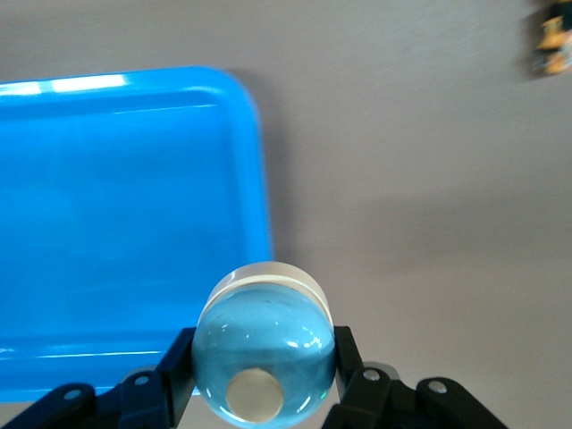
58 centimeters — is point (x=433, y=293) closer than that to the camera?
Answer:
Yes
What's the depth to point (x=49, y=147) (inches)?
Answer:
Roughly 10.1 inches
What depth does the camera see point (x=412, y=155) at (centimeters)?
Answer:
Roughly 25.5 centimeters
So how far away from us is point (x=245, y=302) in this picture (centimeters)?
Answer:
Roughly 12.9 centimeters
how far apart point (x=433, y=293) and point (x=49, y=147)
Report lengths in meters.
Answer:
Roughly 0.327 meters
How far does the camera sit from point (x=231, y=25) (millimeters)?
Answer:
Roughly 230 millimeters
